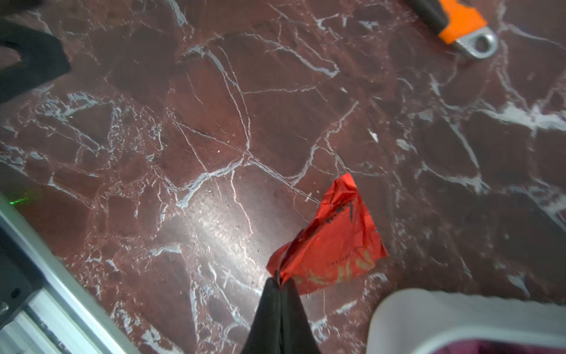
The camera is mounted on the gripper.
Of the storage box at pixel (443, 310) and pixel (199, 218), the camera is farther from pixel (199, 218).
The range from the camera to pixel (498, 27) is 176 millimeters.
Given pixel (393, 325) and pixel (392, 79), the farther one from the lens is pixel (392, 79).
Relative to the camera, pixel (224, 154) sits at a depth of 187 millimeters.
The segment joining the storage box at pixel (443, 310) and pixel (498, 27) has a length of 226 millimeters.
